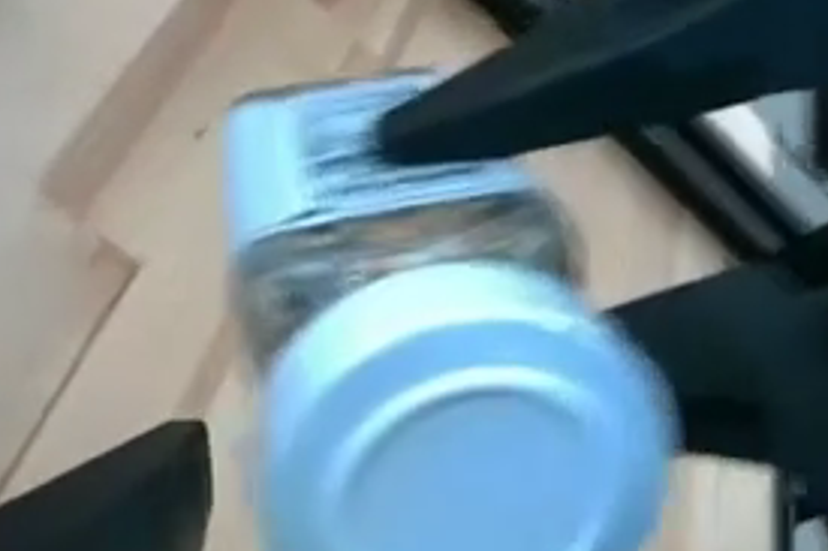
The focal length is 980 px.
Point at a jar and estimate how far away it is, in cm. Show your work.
Pixel: (468, 432)
Endpoints: (264, 378), (636, 350)
Apparent size = sqrt((636 - 264)**2 + (378 - 350)**2) = 373 px
Actual size ~ 4.0 cm
Depth = focal length * actual size / apparent size = 980 * 4.0 / 373 = 10.5 cm
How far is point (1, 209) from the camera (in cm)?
30.9
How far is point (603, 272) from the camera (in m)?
0.531
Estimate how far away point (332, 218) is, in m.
0.122
